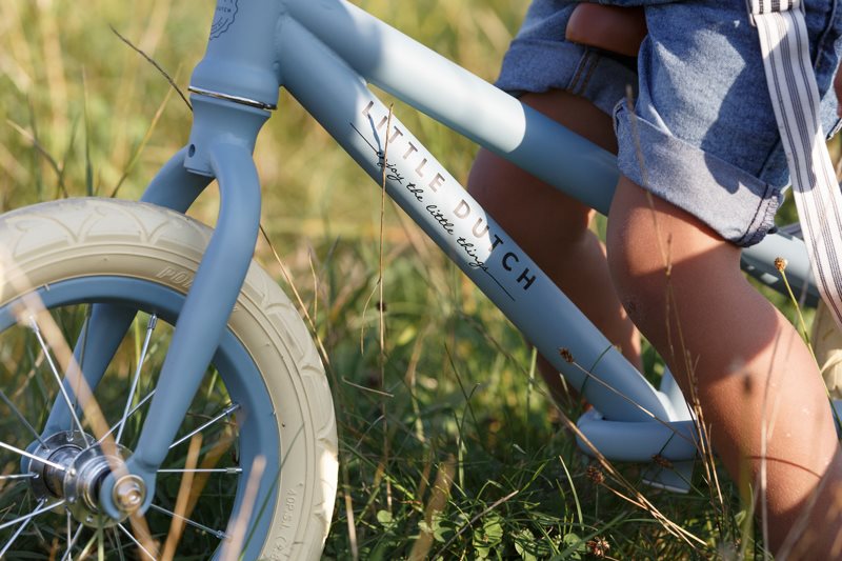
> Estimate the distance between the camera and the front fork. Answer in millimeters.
roughly 793 millimetres
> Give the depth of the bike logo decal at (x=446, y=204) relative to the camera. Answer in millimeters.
roughly 884 millimetres
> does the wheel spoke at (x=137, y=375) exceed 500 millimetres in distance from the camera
yes
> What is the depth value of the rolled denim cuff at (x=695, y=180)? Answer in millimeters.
roughly 839 millimetres
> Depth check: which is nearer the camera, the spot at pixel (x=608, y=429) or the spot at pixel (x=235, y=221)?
the spot at pixel (x=235, y=221)
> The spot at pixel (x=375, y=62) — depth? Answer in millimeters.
roughly 855 millimetres
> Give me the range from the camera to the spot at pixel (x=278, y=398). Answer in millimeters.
roughly 846 millimetres
